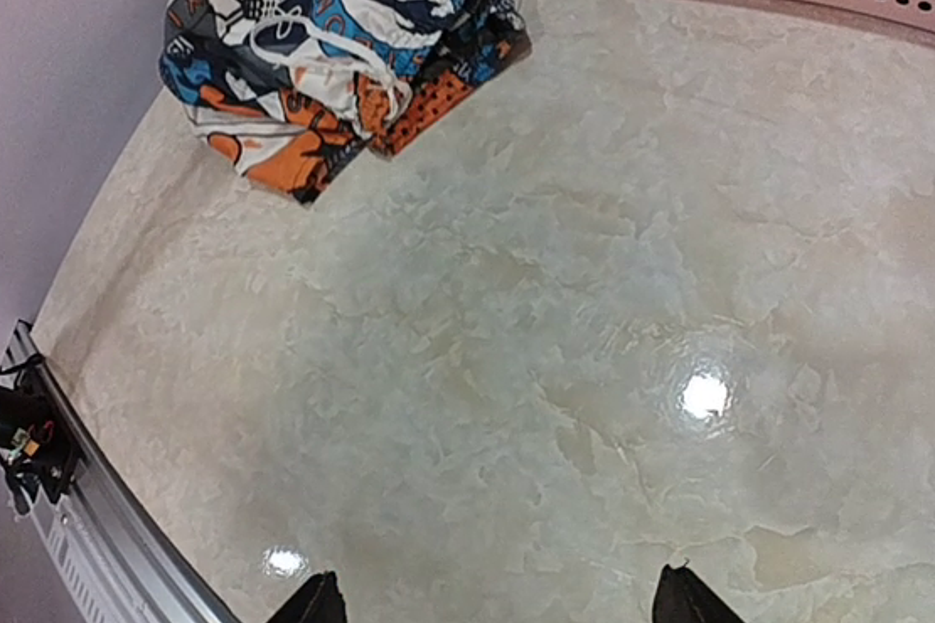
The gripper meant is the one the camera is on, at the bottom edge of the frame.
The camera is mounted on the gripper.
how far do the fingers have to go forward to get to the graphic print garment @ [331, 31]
Moving straight along its axis, the tool tip reaches the level of the graphic print garment @ [331, 31] after 342 millimetres.
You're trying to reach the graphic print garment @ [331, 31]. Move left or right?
Compared with the jaws, the graphic print garment @ [331, 31] is off to the left.
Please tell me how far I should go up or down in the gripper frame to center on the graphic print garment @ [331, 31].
The TCP, moving up or down in gripper coordinates to center on the graphic print garment @ [331, 31], needs to go 112 millimetres up.
